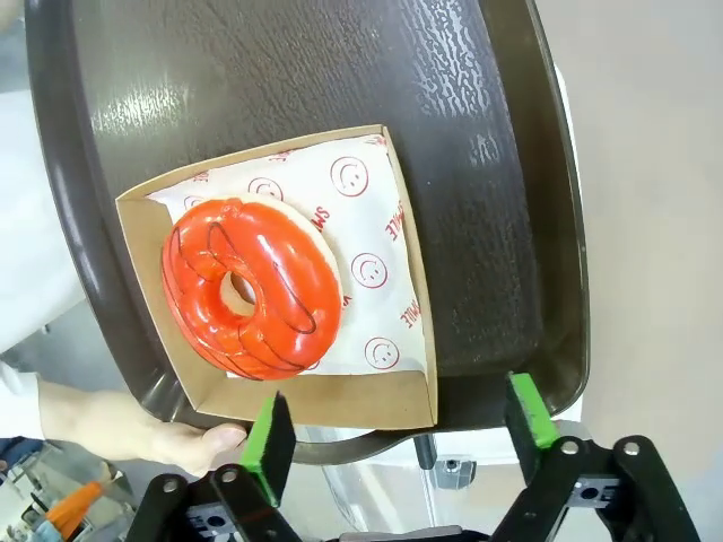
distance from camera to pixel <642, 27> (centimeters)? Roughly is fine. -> approximately 27 cm
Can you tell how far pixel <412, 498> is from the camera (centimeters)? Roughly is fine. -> approximately 55 cm
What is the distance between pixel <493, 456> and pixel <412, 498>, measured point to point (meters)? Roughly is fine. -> approximately 0.17 m
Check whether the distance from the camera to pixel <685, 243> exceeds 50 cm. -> no
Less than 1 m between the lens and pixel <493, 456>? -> yes
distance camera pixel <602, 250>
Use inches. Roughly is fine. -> approximately 14 in
